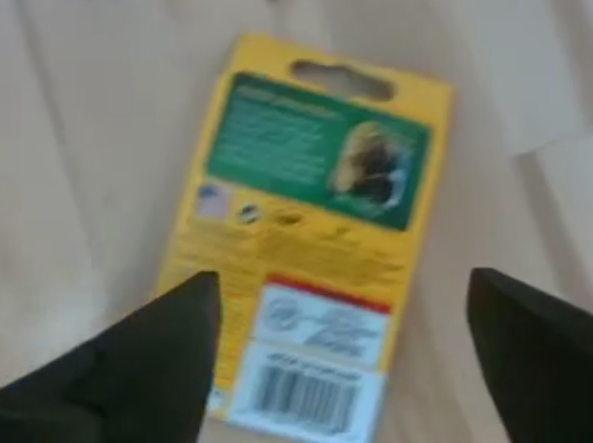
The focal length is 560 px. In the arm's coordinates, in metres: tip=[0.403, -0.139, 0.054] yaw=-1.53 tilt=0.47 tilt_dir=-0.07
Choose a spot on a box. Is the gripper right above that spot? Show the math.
Box: pixel (306, 234)
Where the gripper would land: (327, 285)
Error right in the image ~ -0.006 m
Error up in the image ~ 0.015 m
Image right, in the arm's axes = (cos(yaw), sin(yaw)) = (cos(-1.53), sin(-1.53)) = (0.041, -0.999)
Image up, in the arm's axes = (-sin(yaw), cos(yaw)) = (0.999, 0.041)
Move = error right * image right + error up * image up = -0.006 * (0.041, -0.999) + 0.015 * (0.999, 0.041) = (0.015, 0.007) m
New position = tip + move = (0.403, -0.139) + (0.015, 0.007) = (0.418, -0.132) m
Distance to move = sqrt(0.015**2 + 0.007**2) = 0.017 m
Lined up (within 0.02 m)? 0.017 < 0.02, so yes
